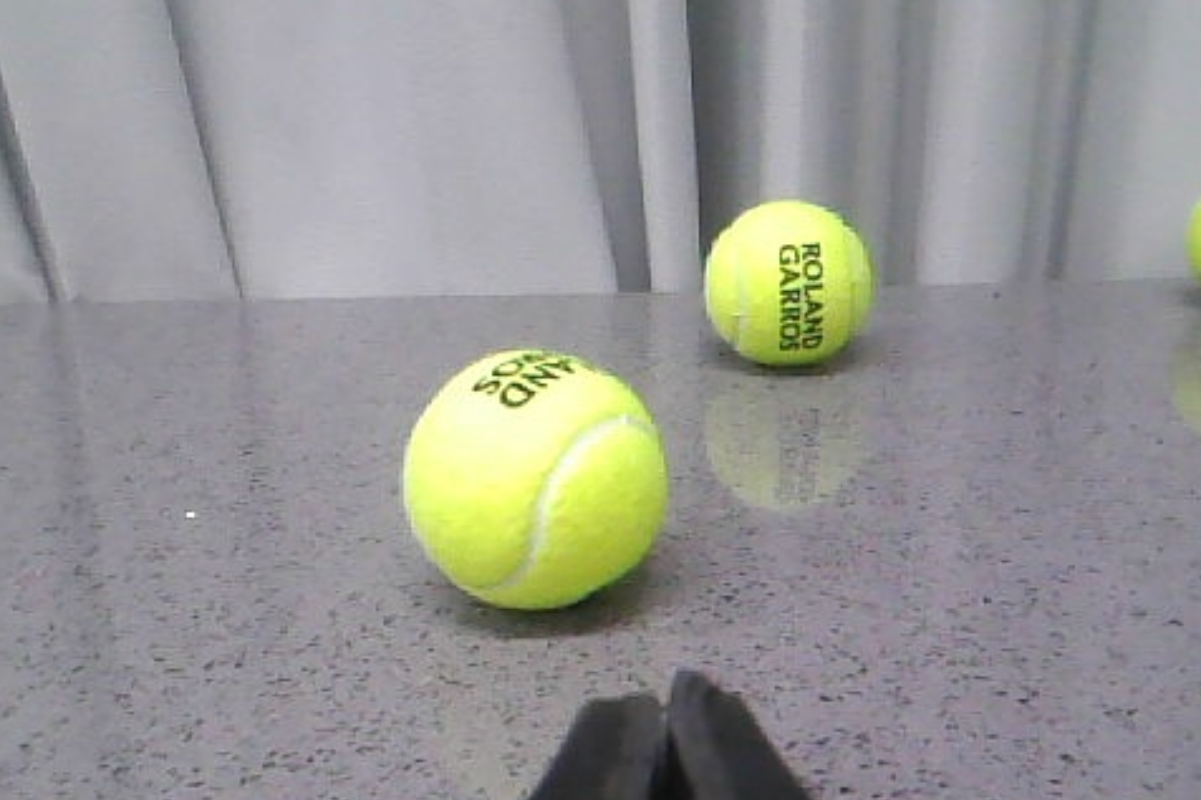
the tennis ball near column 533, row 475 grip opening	67 millimeters
